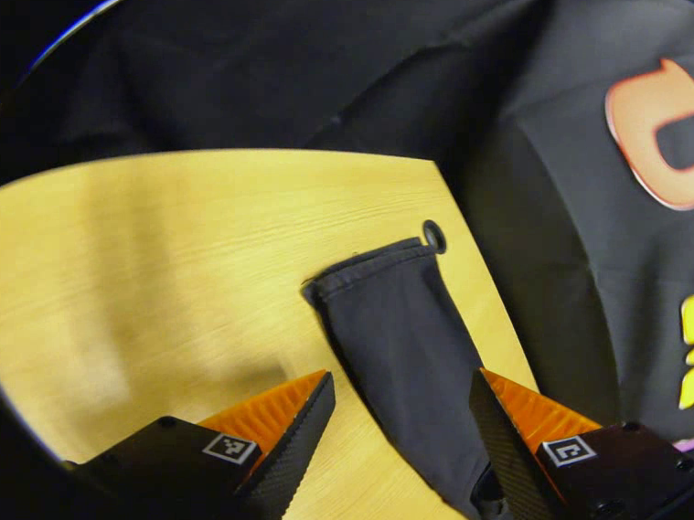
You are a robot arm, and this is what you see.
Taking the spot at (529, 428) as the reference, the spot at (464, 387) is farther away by 8 inches.
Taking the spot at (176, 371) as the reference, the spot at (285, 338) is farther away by 2 inches.
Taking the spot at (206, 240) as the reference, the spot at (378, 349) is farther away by 2 inches.
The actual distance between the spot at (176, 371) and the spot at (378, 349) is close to 6 inches.
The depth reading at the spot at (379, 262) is 11 inches.
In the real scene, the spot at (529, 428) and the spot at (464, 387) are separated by 9 inches, point to point.
